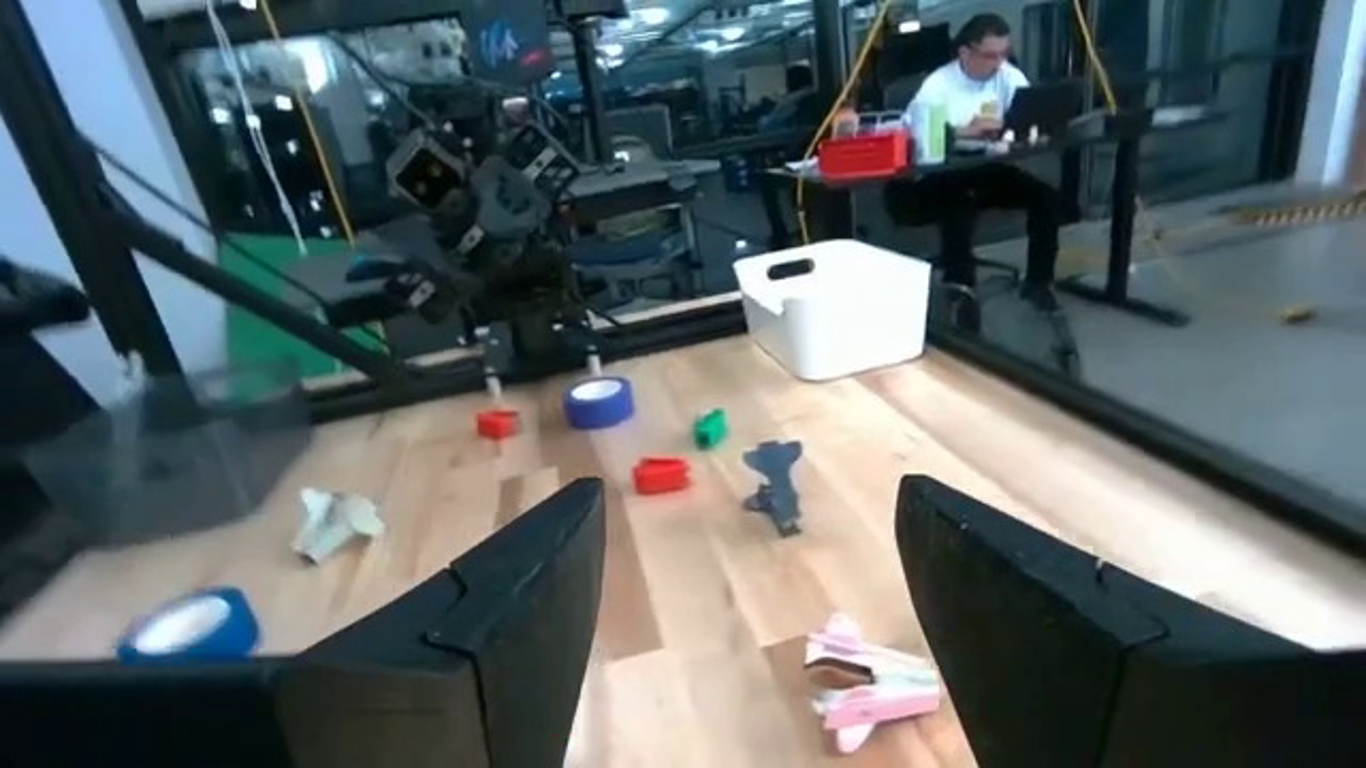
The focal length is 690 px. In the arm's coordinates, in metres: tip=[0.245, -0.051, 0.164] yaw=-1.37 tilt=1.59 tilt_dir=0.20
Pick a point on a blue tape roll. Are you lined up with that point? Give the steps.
Blue tape roll: pixel (201, 628)
Spot straight below the gripper: below the image
Offset right in the image ~ -0.309 m
Offset up in the image ~ 0.206 m
Image right, in the arm's axes = (cos(yaw), sin(yaw)) = (cos(-1.37), sin(-1.37)) = (0.199, -0.980)
Image up, in the arm's axes = (-sin(yaw), cos(yaw)) = (0.980, 0.199)
Move = offset right * image right + offset up * image up = -0.309 * (0.199, -0.980) + 0.206 * (0.980, 0.199) = (0.140, 0.344) m
New position = tip + move = (0.245, -0.051) + (0.140, 0.344) = (0.385, 0.293) m
Distance to move = sqrt(0.140**2 + 0.344**2) = 0.371 m
Lined up (within 0.02 m)? 0.371 >= 0.02, so no
